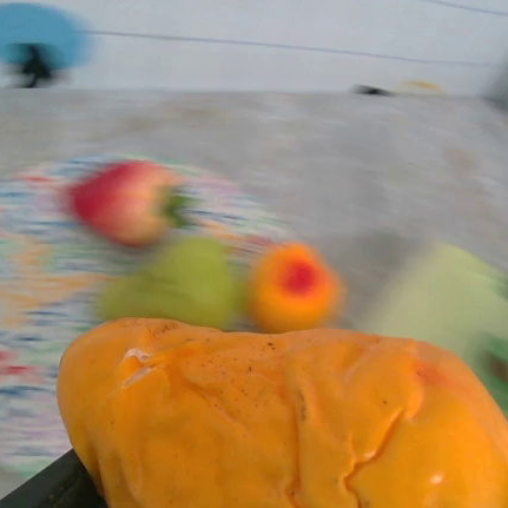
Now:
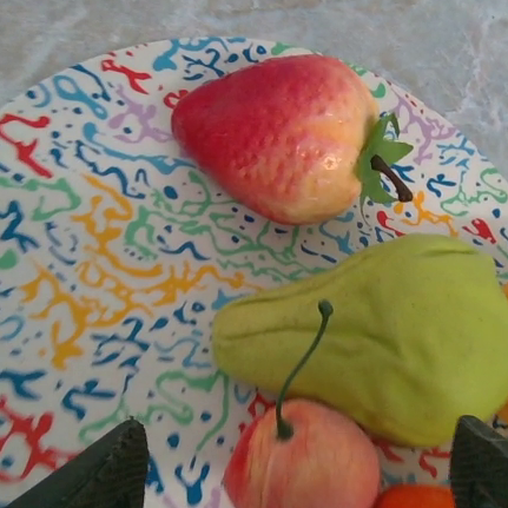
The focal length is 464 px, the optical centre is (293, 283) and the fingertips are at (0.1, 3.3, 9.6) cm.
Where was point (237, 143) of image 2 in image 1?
[96, 208]
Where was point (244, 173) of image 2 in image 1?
[102, 222]
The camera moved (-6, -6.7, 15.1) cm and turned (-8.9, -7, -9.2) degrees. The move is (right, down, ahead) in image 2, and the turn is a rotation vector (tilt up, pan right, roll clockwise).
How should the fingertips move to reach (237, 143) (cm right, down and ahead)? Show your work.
Same point in image 1: (96, 208)
Lens distortion: small
Without the rotation = (96, 208) rotated by (8.9, 7, 9.2) degrees = (173, 110)
Disparity in x = 173 - 237 = -64 px
Pixels from centre = 173 - 293 = -120 px
Depth = (focal length × move right - pixels from centre × move ahead) / disparity = (464 × (-6) - (-120) × 15.1) / (-64) = (-2784 - (-1812)) / (-64) = -972 / (-64) = 15.2 cm
Right of the camera = (x - centre x) × depth / focal length = (237 - 293) × 15.2 / 464 = -1.8 cm
Down from the camera = (y - centre y) × depth / focal length = (143 - 283) × 15.2 / 464 = -4.6 cm
From the fingertips = (right, down, depth) - fingertips = (-1.8, -4.6, 15.2) - (0.1, 3.3, 9.6) = (-1.9, -7.9, 5.6) cm
Would closing now pinch that exact spot? no
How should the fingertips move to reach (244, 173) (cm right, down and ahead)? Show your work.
Same point in image 1: (102, 222)
Lens distortion: small
Without the rotation = (102, 222) rotated by (8.9, 7, 9.2) degrees = (177, 125)
Disparity in x = 177 - 244 = -67 px
Pixels from centre = 177 - 293 = -116 px
Depth = (focal length × move right - pixels from centre × move ahead) / disparity = (464 × (-6) - (-116) × 15.1) / (-67) = (-2784 - (-1751.6)) / (-67) = -1032.4 / (-67) = 15.4 cm
Right of the camera = (x - centre x) × depth / focal length = (244 - 293) × 15.4 / 464 = -1.6 cm
Down from the camera = (y - centre y) × depth / focal length = (173 - 283) × 15.4 / 464 = -3.7 cm
From the fingertips = (right, down, depth) - fingertips = (-1.6, -3.7, 15.4) - (0.1, 3.3, 9.6) = (-1.7, -7.0, 5.8) cm
Would closing now pinch that exact spot? no
